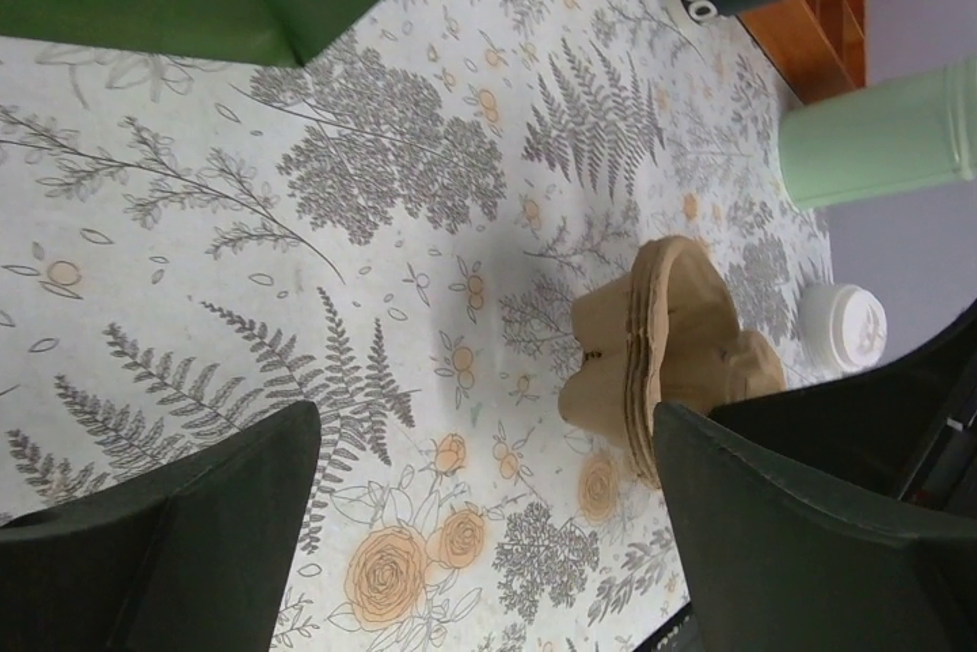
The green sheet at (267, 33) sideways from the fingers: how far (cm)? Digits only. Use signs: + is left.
7.9
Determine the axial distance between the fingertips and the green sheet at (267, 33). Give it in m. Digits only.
0.130
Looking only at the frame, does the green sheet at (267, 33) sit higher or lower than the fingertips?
higher
